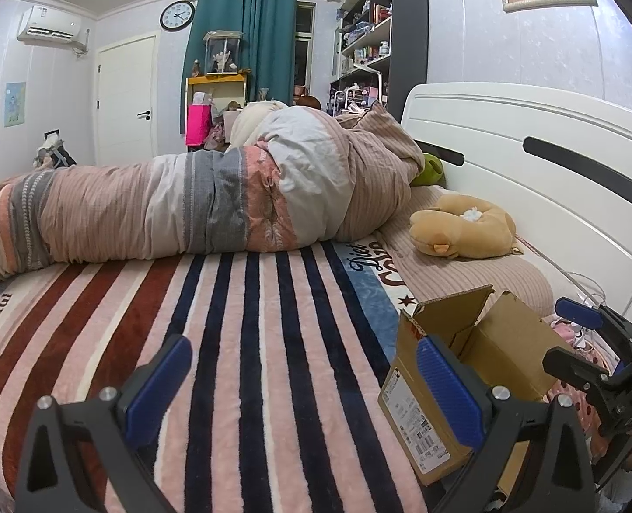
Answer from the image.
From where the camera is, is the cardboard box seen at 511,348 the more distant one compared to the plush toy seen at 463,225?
No
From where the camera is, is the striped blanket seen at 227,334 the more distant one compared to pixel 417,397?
Yes
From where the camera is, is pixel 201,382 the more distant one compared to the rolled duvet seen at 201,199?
No
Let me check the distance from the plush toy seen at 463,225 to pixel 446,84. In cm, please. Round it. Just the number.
88
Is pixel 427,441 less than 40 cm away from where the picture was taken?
Yes
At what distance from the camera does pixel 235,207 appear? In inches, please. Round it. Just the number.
23
